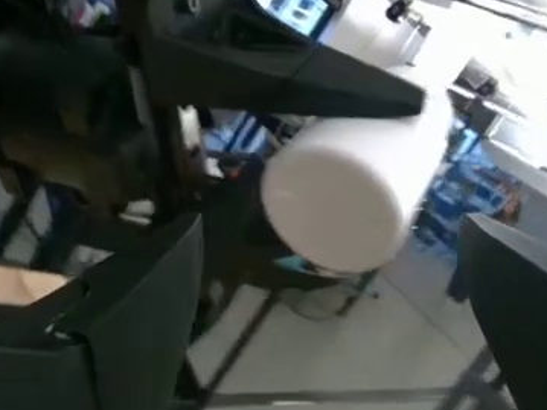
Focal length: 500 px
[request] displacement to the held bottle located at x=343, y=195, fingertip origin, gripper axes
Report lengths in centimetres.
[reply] right by 0, then up by 0, then forward by 2
